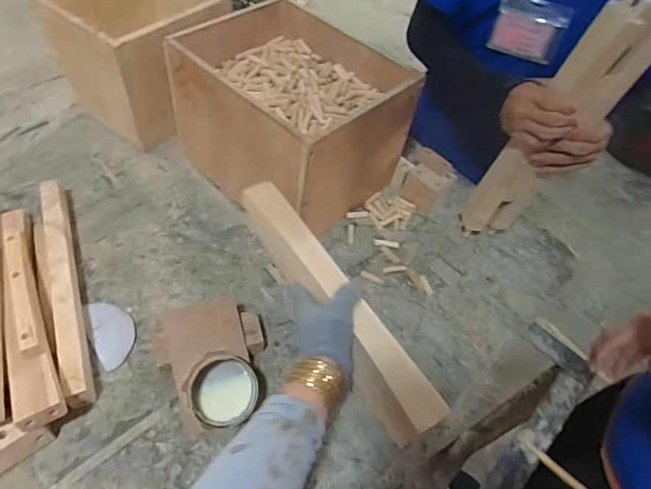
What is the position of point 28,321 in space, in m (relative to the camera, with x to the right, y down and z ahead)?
(-0.369, 0.096, 0.548)

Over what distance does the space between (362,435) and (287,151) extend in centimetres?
39.2

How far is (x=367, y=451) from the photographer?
59.1cm

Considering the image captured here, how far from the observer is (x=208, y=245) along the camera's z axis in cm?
75.6

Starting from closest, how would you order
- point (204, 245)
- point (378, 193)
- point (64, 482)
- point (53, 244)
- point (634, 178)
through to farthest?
point (64, 482)
point (53, 244)
point (204, 245)
point (378, 193)
point (634, 178)

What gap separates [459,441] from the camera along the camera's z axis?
1.084 m

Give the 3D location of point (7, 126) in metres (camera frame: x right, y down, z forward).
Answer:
(-0.635, -0.236, 0.871)

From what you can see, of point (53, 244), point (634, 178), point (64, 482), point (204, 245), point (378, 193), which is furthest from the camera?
point (634, 178)

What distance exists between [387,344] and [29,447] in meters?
0.440

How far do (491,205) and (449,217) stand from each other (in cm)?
9.7

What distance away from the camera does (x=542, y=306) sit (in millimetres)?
763

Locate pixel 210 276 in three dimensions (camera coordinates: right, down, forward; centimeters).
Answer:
(-18.5, 5.1, 72.0)

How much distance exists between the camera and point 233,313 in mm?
615

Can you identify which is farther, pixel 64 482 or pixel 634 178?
pixel 634 178

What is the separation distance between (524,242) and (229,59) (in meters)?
0.629

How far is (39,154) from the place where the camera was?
0.837m

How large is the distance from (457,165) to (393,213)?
177 mm

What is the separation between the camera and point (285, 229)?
59.2cm

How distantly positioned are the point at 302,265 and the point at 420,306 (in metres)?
0.257

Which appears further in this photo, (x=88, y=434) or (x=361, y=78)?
(x=361, y=78)

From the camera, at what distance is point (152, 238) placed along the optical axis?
0.743 meters

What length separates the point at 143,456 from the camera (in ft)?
1.816
